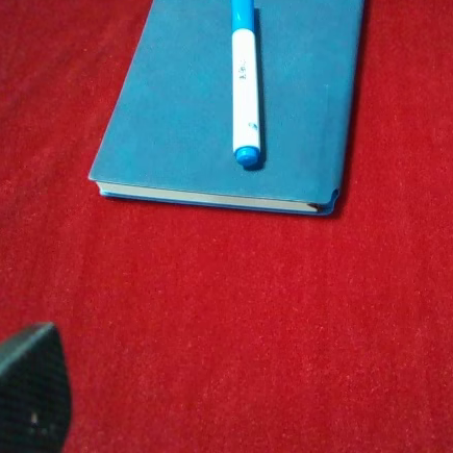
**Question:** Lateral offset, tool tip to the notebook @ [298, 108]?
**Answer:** 0.5 centimeters to the left

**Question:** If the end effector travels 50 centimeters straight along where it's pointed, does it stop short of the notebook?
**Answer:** no

